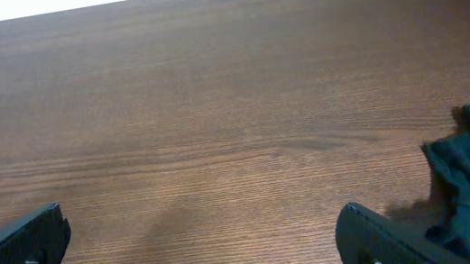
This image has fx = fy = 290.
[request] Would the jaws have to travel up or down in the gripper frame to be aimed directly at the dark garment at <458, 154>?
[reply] Down.
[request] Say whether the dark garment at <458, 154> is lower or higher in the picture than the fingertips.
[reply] Higher.
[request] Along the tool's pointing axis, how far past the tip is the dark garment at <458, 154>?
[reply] 13.2 centimeters.
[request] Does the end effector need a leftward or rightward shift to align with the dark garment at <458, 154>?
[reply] Right.
